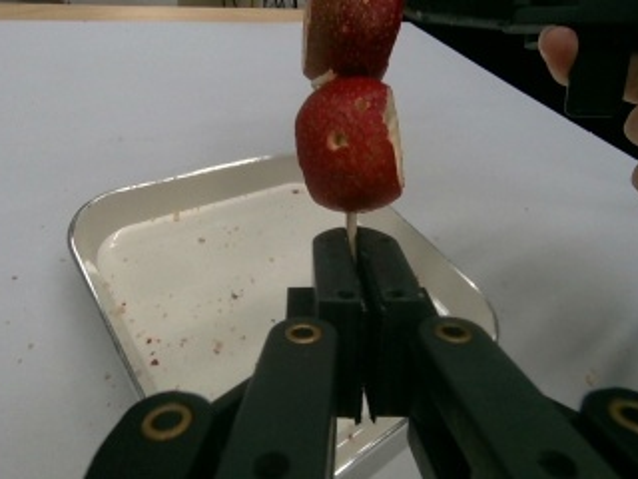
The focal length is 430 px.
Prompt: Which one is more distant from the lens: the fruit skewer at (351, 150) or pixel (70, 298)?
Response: pixel (70, 298)

